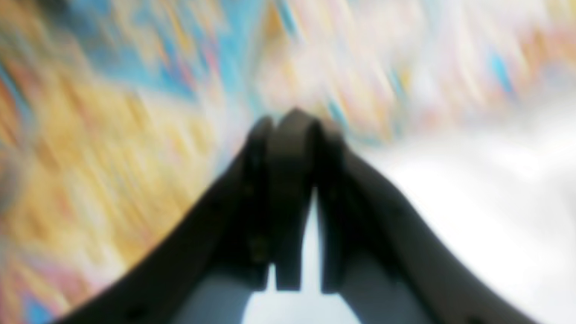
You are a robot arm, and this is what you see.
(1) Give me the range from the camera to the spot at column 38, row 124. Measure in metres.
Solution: Depth: 0.209 metres.
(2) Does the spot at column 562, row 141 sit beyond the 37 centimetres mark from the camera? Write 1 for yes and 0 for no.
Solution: 0
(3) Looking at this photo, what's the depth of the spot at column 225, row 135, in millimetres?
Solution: Roughly 203 millimetres.
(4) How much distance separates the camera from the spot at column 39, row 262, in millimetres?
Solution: The spot at column 39, row 262 sits about 212 millimetres away.
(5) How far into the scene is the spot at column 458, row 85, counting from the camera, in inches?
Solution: 7.7 inches, roughly.
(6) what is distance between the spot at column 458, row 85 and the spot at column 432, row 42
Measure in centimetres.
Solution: About 2.4 centimetres, straight-line.
